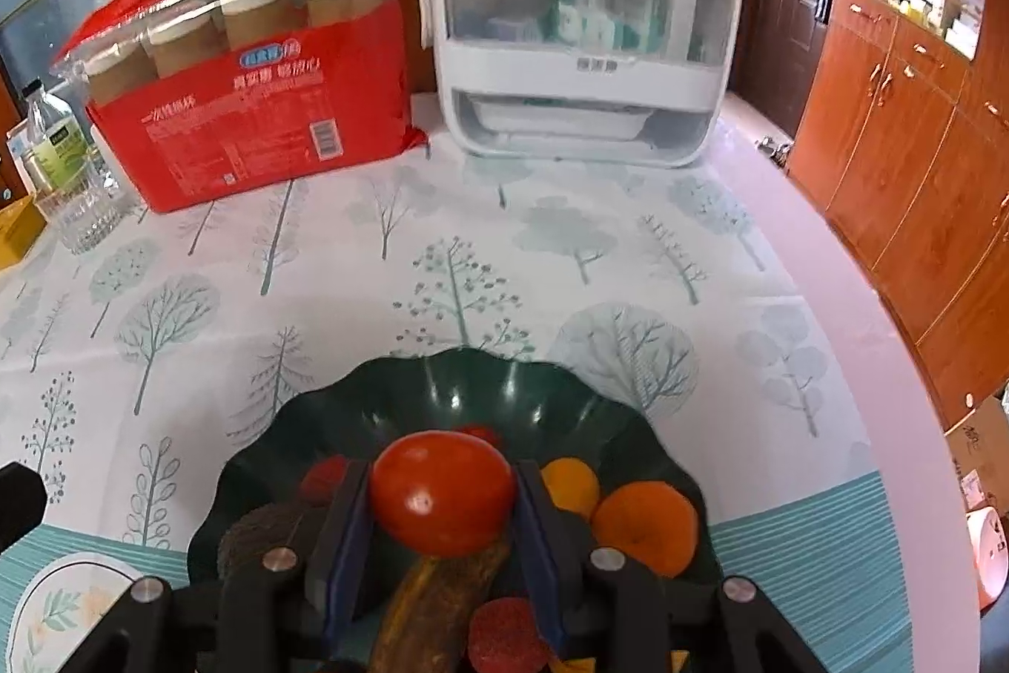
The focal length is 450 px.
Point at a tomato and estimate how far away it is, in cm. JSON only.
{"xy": [441, 488], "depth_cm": 10.3}
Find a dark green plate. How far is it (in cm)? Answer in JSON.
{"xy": [544, 415], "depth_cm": 21.6}
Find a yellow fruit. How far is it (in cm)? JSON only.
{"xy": [573, 485], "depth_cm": 17.9}
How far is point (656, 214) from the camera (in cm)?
32.3
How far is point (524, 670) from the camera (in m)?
0.13
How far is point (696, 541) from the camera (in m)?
0.15
